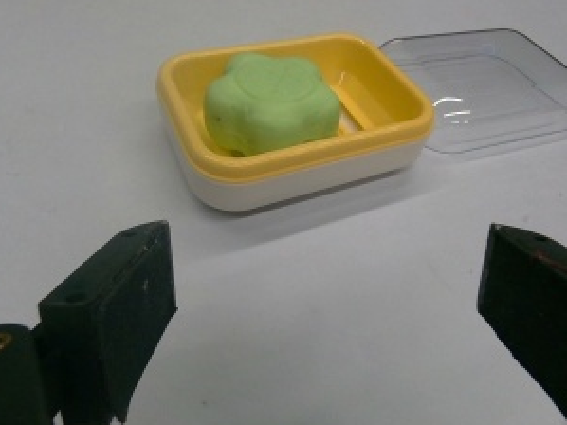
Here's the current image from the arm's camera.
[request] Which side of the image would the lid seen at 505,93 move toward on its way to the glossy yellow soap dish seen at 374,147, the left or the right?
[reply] left
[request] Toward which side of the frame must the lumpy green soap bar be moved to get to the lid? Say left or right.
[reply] right
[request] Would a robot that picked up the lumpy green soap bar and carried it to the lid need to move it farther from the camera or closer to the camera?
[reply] farther
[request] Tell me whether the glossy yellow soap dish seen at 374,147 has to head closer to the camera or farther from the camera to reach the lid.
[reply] farther
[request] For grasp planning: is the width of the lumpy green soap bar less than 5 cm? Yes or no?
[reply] no
